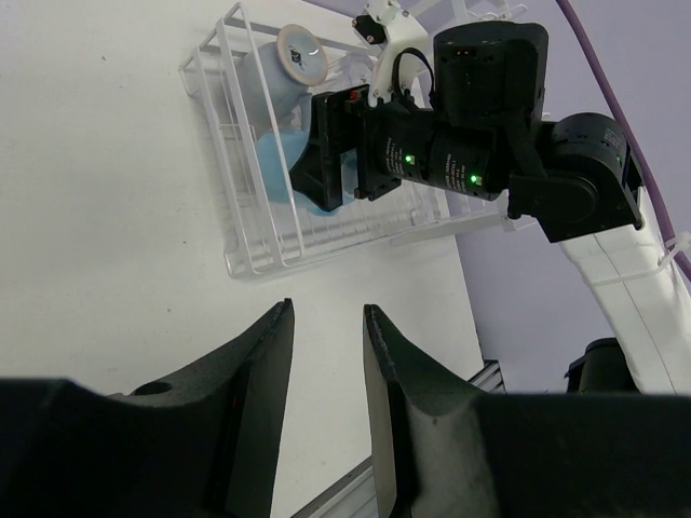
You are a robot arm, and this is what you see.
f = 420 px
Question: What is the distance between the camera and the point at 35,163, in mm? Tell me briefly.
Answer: Along the camera's viewing axis, the point at 35,163 is 380 millimeters out.

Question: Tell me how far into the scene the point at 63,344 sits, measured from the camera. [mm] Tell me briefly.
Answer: From where the picture was taken, the point at 63,344 is about 375 millimeters away.

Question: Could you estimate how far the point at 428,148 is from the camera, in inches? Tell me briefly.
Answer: From where the picture was taken, the point at 428,148 is about 13.0 inches away.

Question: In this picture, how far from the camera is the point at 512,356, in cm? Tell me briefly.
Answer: Along the camera's viewing axis, the point at 512,356 is 88.3 centimeters out.

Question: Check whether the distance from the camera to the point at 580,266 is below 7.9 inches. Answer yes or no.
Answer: no

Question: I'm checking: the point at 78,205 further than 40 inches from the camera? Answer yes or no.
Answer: no

